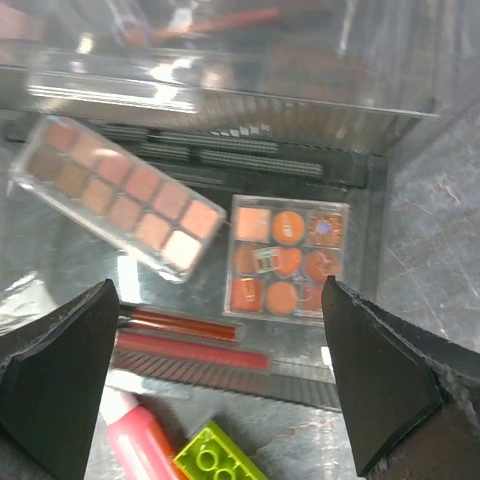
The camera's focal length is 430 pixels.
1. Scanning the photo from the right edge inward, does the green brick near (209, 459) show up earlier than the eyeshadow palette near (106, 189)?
yes
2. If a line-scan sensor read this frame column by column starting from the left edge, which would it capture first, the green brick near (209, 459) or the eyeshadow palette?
the eyeshadow palette
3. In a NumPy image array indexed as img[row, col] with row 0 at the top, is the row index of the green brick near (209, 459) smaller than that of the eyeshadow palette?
no
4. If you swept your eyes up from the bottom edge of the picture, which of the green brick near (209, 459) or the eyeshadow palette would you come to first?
the green brick
